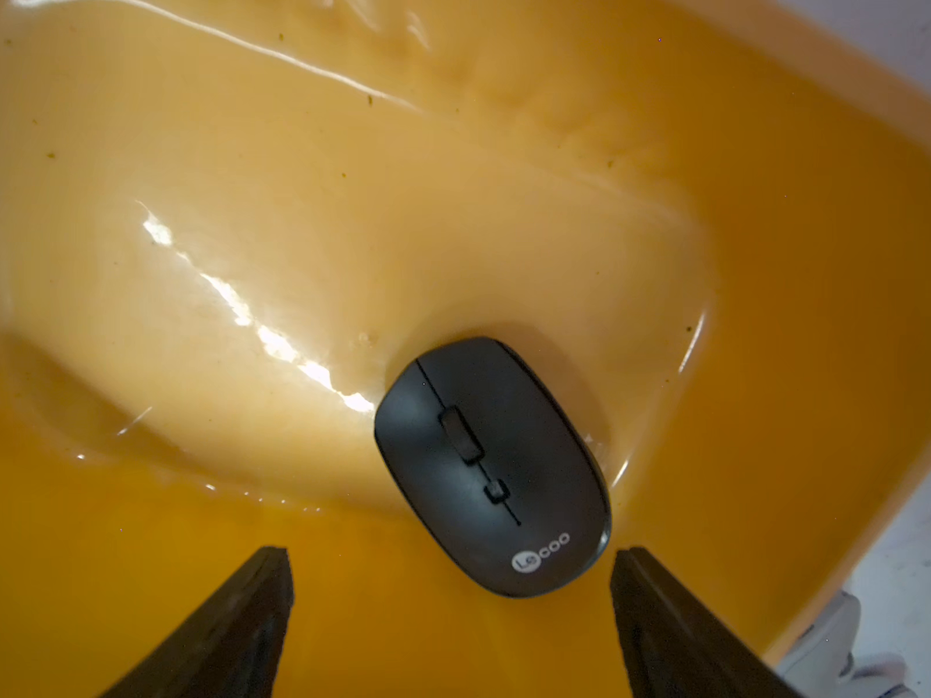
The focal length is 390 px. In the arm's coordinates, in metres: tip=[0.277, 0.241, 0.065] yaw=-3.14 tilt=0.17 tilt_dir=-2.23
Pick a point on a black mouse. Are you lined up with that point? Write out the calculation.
Black mouse: at (484, 452)
Going straight down, the gripper lands at: (458, 478)
Offset right in the image ≈ 0.009 m
Offset up in the image ≈ 0.009 m
Image right, in the arm's axes = (cos(yaw), sin(yaw)) = (cos(-3.14), sin(-3.14)) = (-1.000, -0.002)
Image up, in the arm's axes = (-sin(yaw), cos(yaw)) = (0.002, -1.000)
Move = offset right × image right + offset up × image up = 0.009 × (-1.000, -0.002) + 0.009 × (0.002, -1.000) = (-0.009, -0.009) m
Goal = tip + move = (0.277, 0.241) + (-0.009, -0.009) = (0.268, 0.232) m
Length of the move = √((-0.009)² + (-0.009)²) = 0.013 m
Lined up (within 0.02 m)? 0.013 < 0.02, so yes
